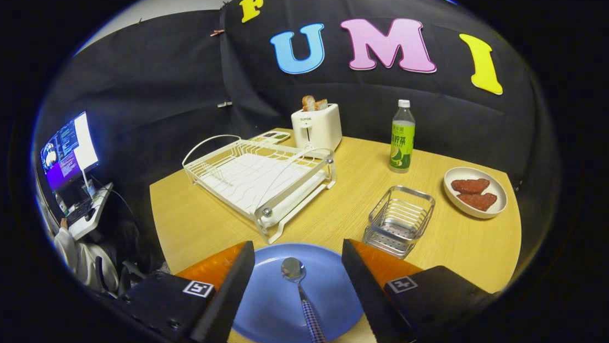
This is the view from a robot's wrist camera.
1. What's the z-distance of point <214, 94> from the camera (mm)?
928 millimeters
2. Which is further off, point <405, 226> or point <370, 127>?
Point <370, 127>
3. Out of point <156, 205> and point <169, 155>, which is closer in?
Point <156, 205>
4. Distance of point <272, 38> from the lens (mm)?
661 millimeters
